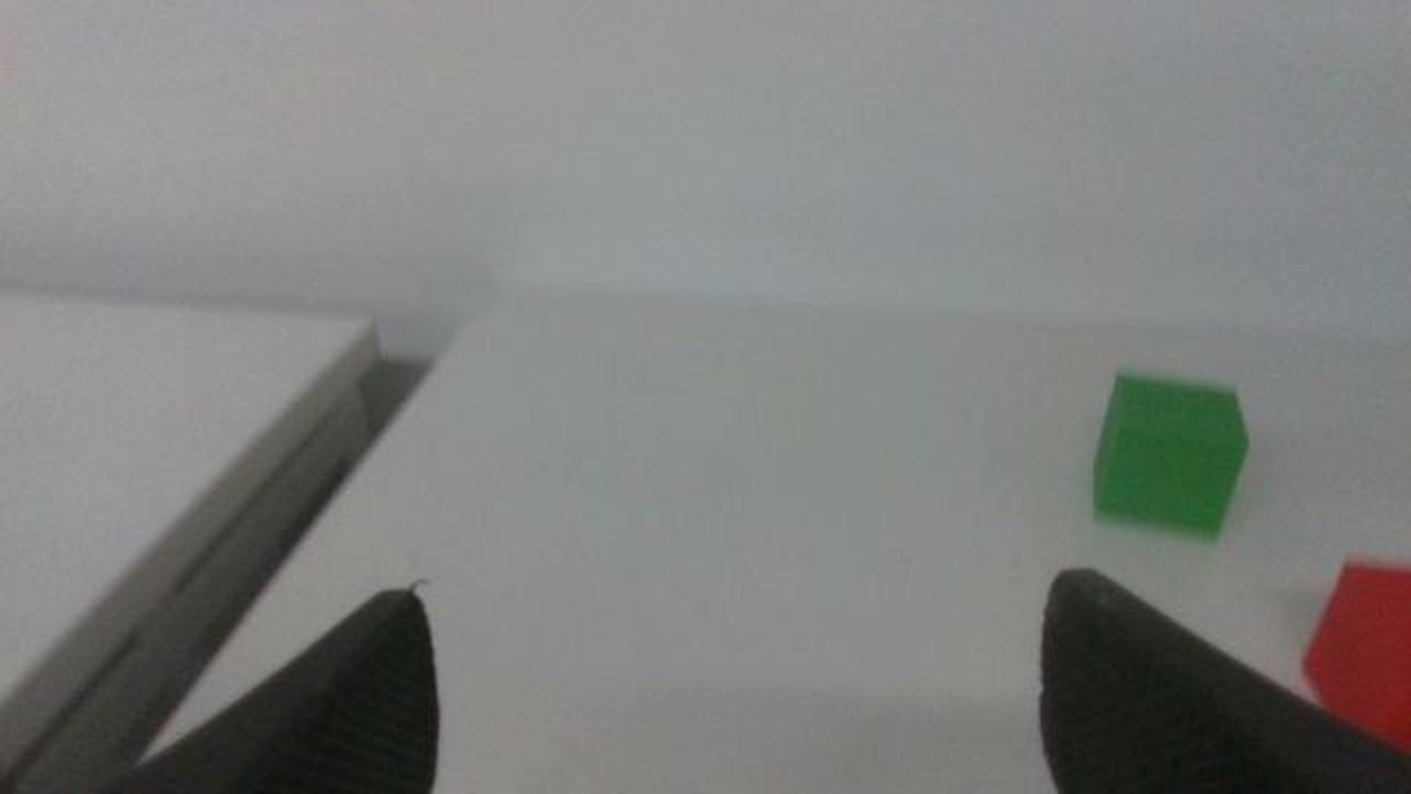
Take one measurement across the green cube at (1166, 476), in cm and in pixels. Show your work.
Physical size ≈ 6.7 cm
Opposite edges: (1156, 528), (1185, 383)
Size in pixels = √((1185 − 1156)² + (528 − 383)²) = 148 px
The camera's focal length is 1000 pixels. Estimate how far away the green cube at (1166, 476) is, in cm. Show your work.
Distance from the camera = focal length × physical size ÷ size in pixels = 1000 × 6.7 ÷ 148 = 45.3 cm
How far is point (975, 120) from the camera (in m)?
0.59
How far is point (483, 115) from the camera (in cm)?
60.7
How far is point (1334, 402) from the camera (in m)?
0.54
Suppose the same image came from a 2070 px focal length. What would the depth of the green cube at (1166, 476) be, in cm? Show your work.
Distance from the camera = focal length × physical size ÷ size in pixels = 2070 × 6.7 ÷ 148 = 93.7 cm
